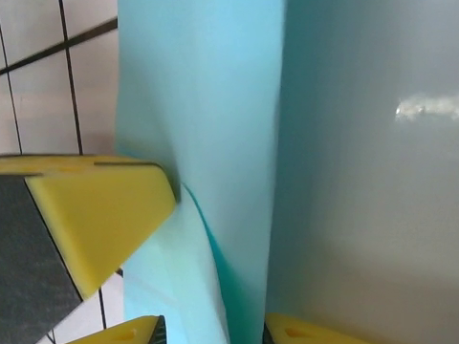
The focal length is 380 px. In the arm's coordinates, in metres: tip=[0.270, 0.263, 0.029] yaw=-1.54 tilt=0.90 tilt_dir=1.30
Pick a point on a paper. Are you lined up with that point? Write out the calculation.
Paper: at (202, 104)
Going straight down, the gripper lands at: (244, 316)
Offset right in the image ≈ -0.019 m
Offset up in the image ≈ 0.056 m
Image right, in the arm's axes = (cos(yaw), sin(yaw)) = (cos(-1.54), sin(-1.54)) = (0.031, -1.000)
Image up, in the arm's axes = (-sin(yaw), cos(yaw)) = (1.000, 0.031)
Move = offset right × image right + offset up × image up = -0.019 × (0.031, -1.000) + 0.056 × (1.000, 0.031) = (0.055, 0.021) m
Target = tip + move = (0.270, 0.263) + (0.055, 0.021) = (0.325, 0.284) m
Length of the move = √(0.055² + 0.021²) = 0.059 m
Lined up (within 0.02 m)? 0.059 ≥ 0.02, so no
